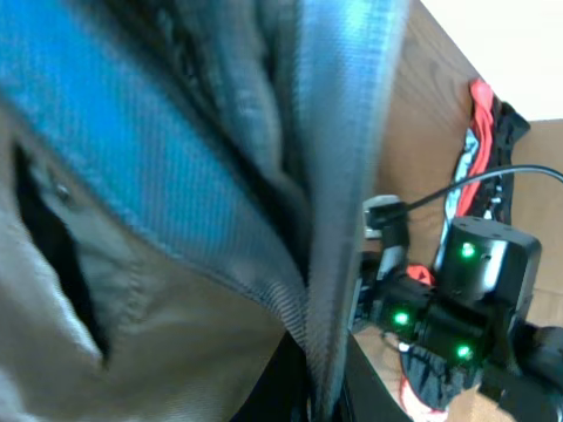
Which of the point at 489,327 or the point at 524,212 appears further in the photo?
the point at 524,212

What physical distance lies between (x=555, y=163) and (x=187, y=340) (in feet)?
2.928

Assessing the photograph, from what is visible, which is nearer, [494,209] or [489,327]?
[489,327]

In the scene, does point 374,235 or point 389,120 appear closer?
point 374,235

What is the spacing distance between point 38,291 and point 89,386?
0.079 meters

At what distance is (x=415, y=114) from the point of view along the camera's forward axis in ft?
1.901

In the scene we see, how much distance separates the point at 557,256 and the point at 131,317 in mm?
864

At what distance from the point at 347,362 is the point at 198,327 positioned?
0.259m

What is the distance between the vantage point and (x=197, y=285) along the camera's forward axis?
11.85 inches

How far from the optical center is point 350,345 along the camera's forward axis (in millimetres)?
79

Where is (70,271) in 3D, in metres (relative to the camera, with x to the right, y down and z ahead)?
(-0.146, 0.042, 0.279)

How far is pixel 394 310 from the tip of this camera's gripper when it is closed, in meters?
0.261

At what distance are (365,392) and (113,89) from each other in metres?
0.229

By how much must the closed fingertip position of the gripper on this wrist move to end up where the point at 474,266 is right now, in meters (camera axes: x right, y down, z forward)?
(0.136, 0.008, 0.178)

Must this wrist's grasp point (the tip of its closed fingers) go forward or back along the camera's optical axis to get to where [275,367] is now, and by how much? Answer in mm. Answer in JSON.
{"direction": "back", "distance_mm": 24}

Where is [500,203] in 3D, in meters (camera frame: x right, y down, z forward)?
(0.451, -0.016, 0.743)

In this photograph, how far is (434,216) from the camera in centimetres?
65.3

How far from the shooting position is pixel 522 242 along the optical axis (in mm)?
260

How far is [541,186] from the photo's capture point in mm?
810

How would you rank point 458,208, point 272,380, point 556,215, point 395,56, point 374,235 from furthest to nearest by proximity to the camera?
1. point 556,215
2. point 458,208
3. point 395,56
4. point 374,235
5. point 272,380

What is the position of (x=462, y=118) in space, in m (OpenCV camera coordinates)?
(0.346, -0.176, 0.695)

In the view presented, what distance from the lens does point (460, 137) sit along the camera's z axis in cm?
69.5

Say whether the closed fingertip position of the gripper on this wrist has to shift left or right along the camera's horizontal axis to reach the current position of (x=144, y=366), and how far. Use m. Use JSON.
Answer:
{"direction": "left", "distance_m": 0.113}

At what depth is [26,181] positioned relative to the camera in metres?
0.257

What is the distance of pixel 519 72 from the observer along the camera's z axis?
69.1cm

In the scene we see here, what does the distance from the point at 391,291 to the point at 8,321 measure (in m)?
0.285

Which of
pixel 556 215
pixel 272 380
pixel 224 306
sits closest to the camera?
pixel 272 380
